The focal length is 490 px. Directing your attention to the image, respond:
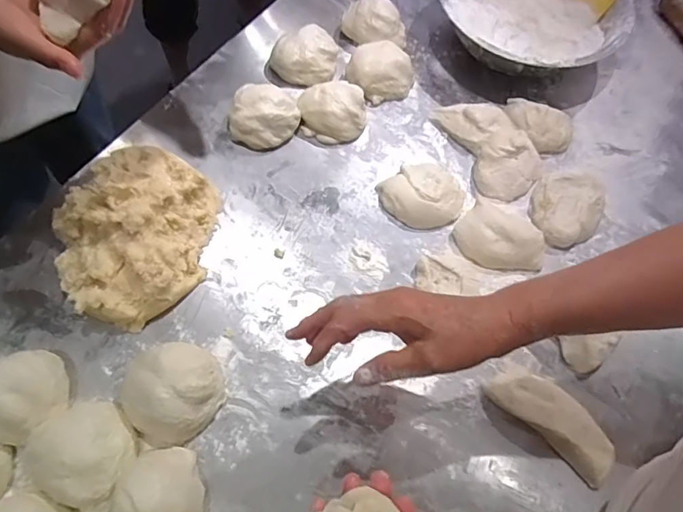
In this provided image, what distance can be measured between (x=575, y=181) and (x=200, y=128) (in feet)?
1.706

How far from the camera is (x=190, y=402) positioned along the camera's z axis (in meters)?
0.491

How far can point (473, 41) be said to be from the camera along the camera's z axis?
70.0 cm

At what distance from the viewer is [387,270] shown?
61.8cm

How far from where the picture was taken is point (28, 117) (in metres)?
0.610

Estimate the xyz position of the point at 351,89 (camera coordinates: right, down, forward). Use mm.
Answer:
(13, -233, 687)

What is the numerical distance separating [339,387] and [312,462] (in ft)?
0.272

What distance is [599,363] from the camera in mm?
576

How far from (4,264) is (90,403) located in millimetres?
220

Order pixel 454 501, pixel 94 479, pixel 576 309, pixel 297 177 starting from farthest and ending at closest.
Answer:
pixel 297 177 → pixel 454 501 → pixel 94 479 → pixel 576 309

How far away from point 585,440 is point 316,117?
1.672 ft

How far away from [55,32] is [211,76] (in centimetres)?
35.0

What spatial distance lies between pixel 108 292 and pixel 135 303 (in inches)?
1.17

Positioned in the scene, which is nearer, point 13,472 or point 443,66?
point 13,472

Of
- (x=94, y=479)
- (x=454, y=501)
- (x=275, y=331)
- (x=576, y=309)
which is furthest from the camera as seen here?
(x=275, y=331)

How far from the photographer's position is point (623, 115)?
0.757 meters

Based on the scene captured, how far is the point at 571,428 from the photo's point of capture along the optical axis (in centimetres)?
51.8

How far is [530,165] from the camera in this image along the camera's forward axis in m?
0.670

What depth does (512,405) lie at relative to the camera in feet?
1.752

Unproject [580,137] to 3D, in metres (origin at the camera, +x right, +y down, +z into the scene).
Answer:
(0.352, -0.175, 0.729)

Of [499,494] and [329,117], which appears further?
[329,117]

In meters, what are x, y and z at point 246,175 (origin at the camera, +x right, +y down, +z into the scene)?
(-0.129, -0.110, 0.664)

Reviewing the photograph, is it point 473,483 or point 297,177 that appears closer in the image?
point 473,483
